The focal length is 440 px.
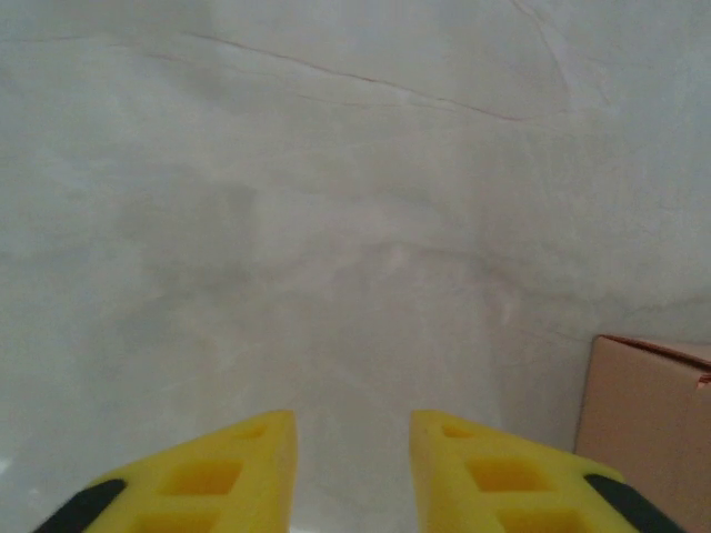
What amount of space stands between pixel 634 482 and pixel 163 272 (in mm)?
151

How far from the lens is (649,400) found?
13.1cm

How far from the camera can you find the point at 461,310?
0.137m

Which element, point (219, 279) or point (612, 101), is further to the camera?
point (612, 101)

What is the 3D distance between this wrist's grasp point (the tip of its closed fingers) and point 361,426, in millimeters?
39

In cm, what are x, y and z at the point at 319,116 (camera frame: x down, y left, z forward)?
(-4.1, 0.8, 11.7)

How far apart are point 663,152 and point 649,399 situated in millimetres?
91

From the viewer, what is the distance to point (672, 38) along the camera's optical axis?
156 millimetres

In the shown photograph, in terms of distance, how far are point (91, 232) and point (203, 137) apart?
3.5 cm

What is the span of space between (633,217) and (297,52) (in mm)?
131

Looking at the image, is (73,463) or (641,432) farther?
(641,432)

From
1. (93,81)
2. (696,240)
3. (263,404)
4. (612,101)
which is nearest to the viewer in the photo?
(93,81)

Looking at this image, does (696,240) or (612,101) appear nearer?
(612,101)

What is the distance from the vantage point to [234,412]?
11.7 centimetres

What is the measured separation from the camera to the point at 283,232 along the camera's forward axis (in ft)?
0.383

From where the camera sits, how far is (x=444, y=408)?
13.8cm

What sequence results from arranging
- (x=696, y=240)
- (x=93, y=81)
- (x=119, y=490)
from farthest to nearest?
(x=696, y=240), (x=93, y=81), (x=119, y=490)

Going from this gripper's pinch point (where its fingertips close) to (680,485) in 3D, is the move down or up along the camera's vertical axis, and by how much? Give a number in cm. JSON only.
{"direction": "down", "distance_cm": 2.5}

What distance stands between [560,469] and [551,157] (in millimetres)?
109

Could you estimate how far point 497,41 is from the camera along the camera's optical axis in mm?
132

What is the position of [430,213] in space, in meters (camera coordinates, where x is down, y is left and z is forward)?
(-0.016, -0.024, 0.130)

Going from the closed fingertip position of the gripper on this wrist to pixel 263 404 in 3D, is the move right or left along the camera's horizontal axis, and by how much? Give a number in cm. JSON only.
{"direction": "left", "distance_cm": 2.4}

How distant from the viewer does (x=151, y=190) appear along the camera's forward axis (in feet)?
0.345

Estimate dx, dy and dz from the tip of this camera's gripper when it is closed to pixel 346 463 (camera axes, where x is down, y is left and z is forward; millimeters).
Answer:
(23, 2, 36)

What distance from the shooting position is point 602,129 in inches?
5.87

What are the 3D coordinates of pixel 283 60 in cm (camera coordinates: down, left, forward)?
(-5.4, 1.7, 11.2)

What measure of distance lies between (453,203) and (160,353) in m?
0.092
